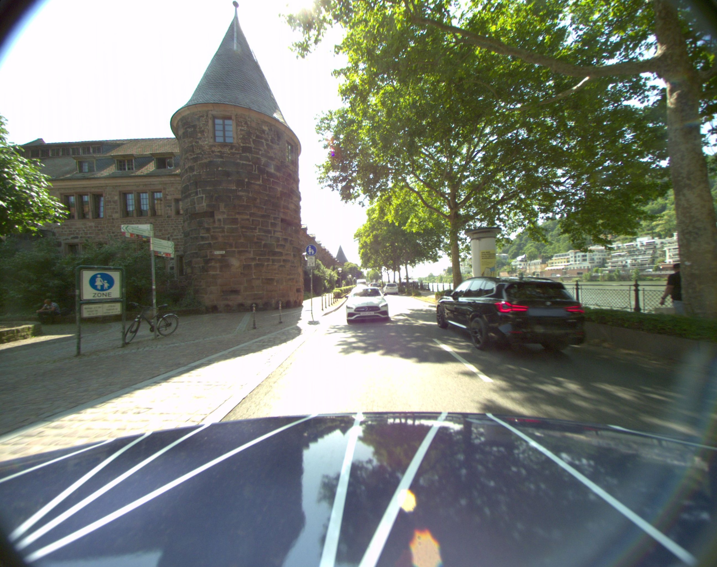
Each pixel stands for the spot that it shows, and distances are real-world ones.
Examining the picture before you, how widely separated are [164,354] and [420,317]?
934 centimetres

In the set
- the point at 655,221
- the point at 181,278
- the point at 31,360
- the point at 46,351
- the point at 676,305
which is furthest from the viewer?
the point at 181,278

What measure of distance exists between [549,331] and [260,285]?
13916mm

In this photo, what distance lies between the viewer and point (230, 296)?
14.4m

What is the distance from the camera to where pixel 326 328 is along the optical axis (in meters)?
9.95

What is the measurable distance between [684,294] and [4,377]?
13977 mm

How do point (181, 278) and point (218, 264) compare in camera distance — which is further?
point (181, 278)

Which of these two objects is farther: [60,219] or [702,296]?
[60,219]

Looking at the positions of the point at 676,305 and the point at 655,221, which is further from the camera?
the point at 655,221

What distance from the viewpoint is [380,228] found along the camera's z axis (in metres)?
47.0

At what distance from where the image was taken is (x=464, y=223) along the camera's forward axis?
17549 millimetres

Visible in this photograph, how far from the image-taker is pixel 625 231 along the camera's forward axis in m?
12.8

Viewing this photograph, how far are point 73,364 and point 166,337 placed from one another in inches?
111

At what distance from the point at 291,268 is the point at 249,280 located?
8.92ft

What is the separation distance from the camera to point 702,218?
4840 millimetres

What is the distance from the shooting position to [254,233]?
14.5m

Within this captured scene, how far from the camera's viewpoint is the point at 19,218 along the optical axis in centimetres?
752

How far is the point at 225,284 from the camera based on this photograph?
46.0ft

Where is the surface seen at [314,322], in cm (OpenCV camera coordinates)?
(-211, 167, 1166)

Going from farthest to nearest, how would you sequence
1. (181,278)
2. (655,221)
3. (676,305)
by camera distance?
(181,278)
(655,221)
(676,305)

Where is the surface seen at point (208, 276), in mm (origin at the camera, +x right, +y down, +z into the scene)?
(-8456, -558, 14098)

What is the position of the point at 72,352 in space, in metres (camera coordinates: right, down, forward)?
(-8.03, 1.85, 7.02)

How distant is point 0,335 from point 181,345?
18.7 feet
